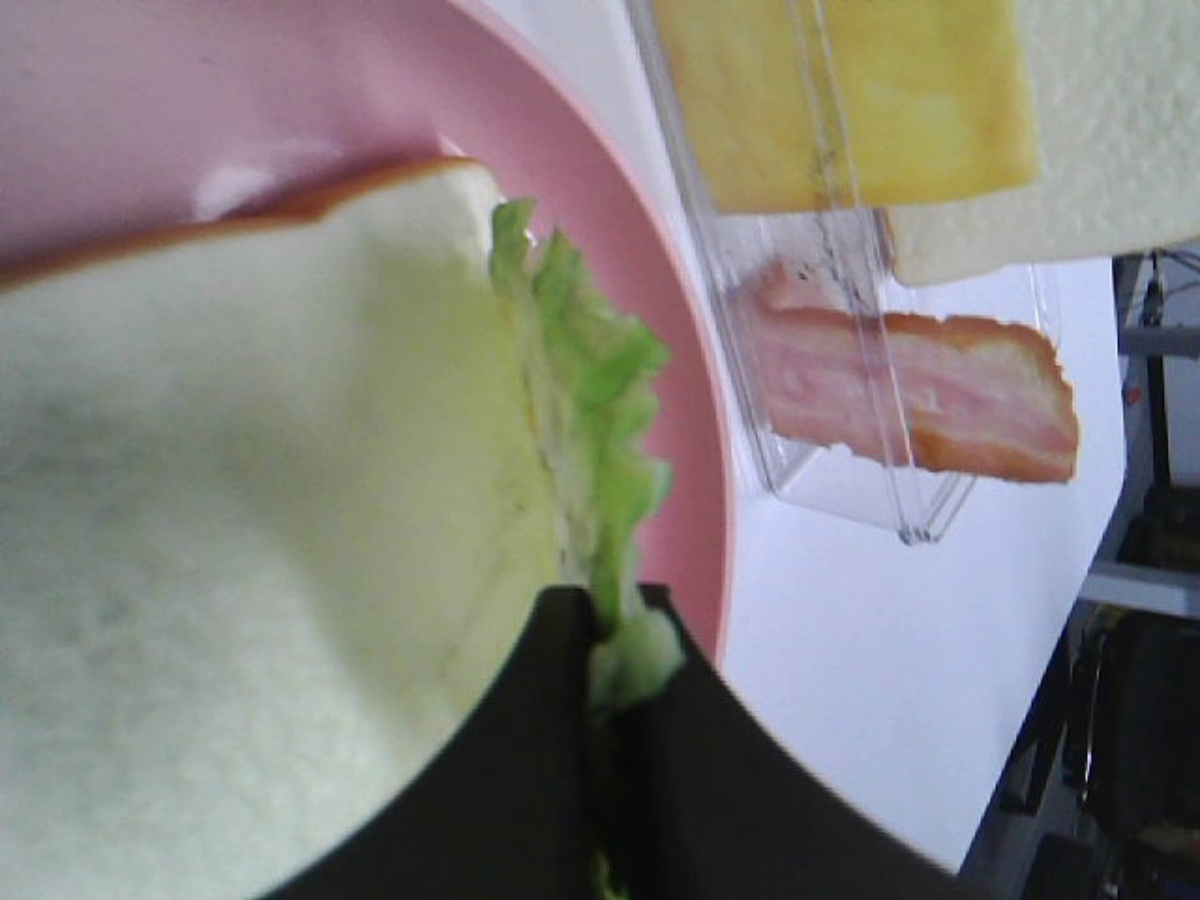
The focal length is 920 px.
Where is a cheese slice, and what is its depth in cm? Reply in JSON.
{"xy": [930, 98], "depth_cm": 19.7}
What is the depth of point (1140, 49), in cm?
26.0
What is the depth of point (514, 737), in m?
0.082
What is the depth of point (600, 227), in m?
0.188
